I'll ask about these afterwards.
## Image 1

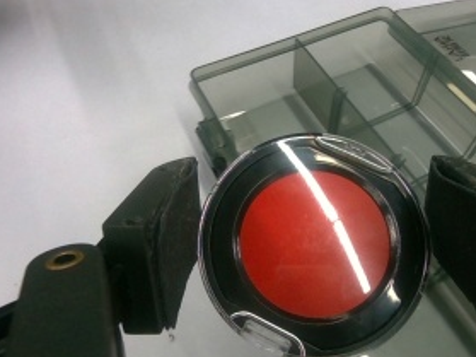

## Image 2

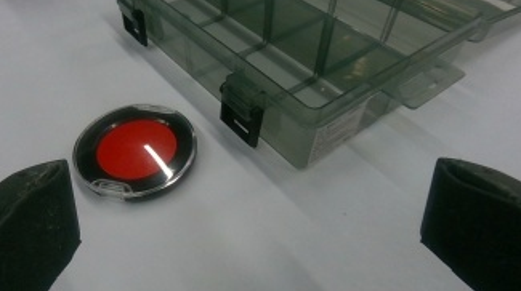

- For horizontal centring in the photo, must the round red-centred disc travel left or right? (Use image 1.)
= left
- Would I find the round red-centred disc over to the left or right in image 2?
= left
